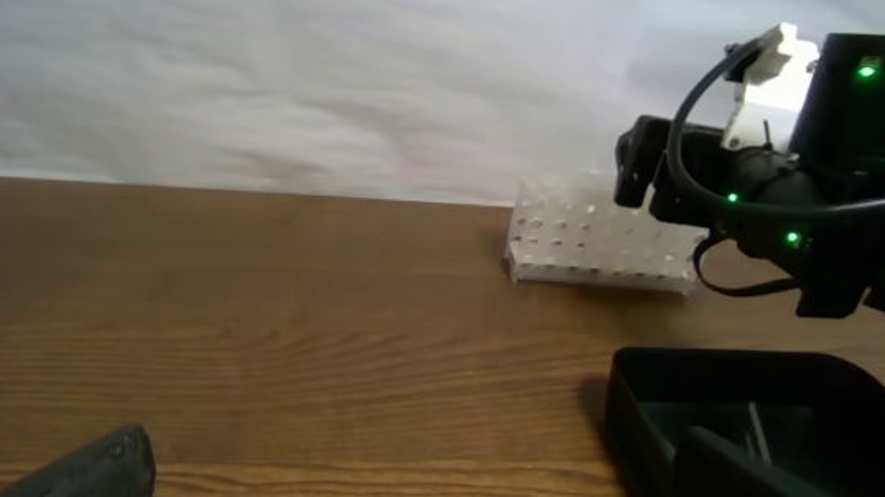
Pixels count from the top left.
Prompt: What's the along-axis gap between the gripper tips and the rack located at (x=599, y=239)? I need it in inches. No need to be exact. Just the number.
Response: 15

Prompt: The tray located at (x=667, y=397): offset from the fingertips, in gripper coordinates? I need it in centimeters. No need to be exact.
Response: right 17, down 17, forward 23

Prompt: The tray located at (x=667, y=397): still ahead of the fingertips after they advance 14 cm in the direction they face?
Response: yes

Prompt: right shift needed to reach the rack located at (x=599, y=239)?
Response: yes

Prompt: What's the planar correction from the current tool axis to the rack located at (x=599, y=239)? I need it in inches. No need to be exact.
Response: right 6, down 5

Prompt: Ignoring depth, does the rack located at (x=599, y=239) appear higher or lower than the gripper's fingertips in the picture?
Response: higher

